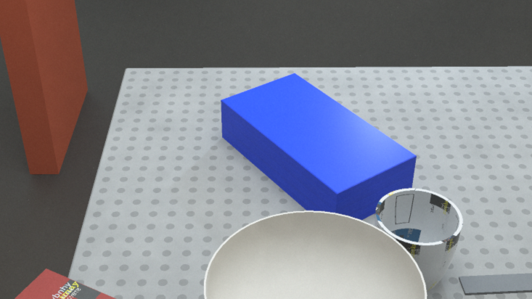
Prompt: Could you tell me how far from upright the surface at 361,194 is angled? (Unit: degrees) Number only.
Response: 0

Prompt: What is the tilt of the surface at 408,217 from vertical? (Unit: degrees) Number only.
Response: 7

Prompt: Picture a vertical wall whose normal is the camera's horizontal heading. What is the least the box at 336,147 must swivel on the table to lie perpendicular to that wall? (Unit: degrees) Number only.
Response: 36

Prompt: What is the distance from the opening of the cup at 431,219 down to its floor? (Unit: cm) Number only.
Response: 7

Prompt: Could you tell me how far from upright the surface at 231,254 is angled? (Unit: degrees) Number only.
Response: 8

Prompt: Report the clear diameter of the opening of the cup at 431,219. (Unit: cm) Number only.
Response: 7

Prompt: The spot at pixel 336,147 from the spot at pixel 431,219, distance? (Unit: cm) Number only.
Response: 13

